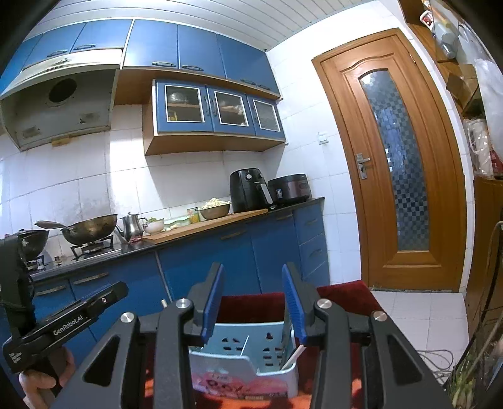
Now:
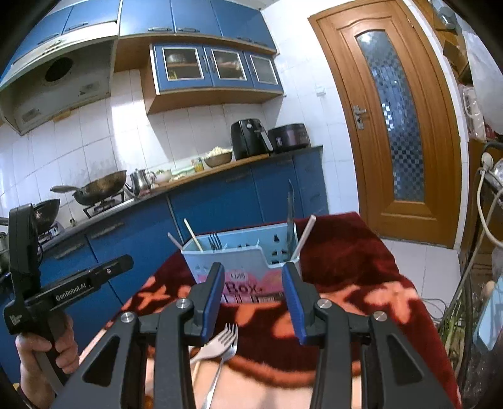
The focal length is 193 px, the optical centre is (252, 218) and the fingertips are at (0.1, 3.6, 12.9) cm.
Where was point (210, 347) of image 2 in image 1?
out of view
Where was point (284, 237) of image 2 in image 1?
[278, 336]
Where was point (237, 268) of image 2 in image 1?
[219, 371]
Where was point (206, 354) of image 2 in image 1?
out of view
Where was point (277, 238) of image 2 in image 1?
[270, 336]
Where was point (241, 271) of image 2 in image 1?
[225, 374]
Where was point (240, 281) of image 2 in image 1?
[223, 381]
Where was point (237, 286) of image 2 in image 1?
[220, 384]
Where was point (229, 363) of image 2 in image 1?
out of view
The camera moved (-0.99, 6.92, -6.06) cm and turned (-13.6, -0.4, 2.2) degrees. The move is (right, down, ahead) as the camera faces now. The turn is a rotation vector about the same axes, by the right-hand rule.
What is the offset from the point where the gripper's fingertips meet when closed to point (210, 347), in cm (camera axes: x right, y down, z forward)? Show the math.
Match in image 1: out of view, so can't triangulate
Estimated depth ≈ 21.9 cm
Right of the camera ≈ -5.8 cm
Down from the camera ≈ 17.8 cm
From the fingertips = (right, down, depth) − fingertips = (-5.8, 17.8, 21.9) − (0.1, 3.6, 12.9) = (-5.9, 14.2, 9.0) cm
Would the fingertips close on that exact spot? no
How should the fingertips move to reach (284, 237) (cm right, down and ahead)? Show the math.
Match in image 1: (278, 336)
Lens distortion: too large to triangulate
Estimated depth ≈ 31.9 cm
Right of the camera = (x − centre x) × depth ÷ focal length = (284 − 252) × 31.9 ÷ 193 = 5.3 cm
Down from the camera = (y − centre y) × depth ÷ focal length = (237 − 218) × 31.9 ÷ 193 = 3.1 cm
From the fingertips = (right, down, depth) − fingertips = (5.3, 3.1, 31.9) − (0.1, 3.6, 12.9) = (5.2, -0.5, 19.0) cm
Would the fingertips close on that exact spot? no
